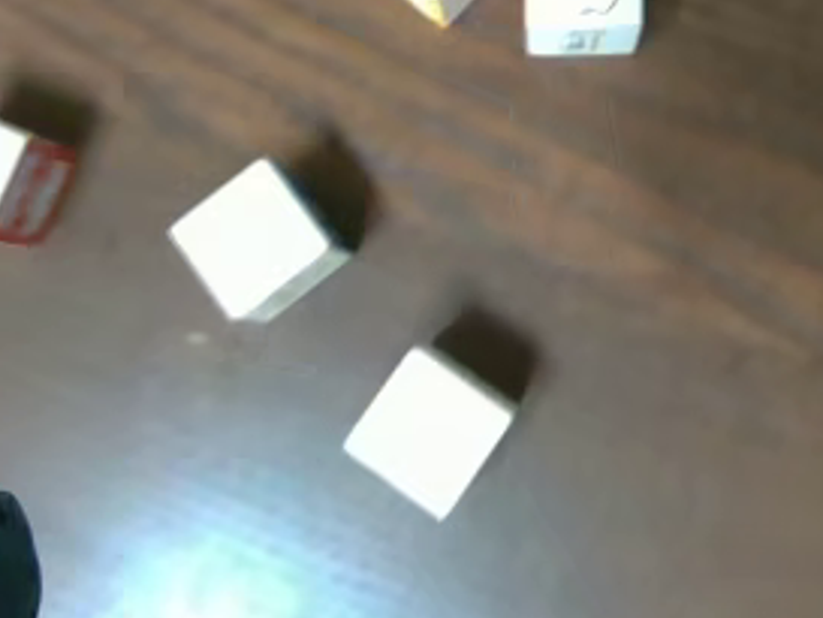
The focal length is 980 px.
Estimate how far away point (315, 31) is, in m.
0.28
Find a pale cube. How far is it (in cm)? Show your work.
Pixel: (251, 239)
Endpoints: (206, 285), (305, 206)
Apparent size = sqrt((305 - 206)^2 + (285 - 206)^2) = 127 px
Actual size: about 3.2 cm
Distance = focal length * actual size / apparent size = 980 * 3.2 / 127 = 24.7 cm
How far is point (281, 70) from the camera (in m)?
0.28
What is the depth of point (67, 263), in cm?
28.0
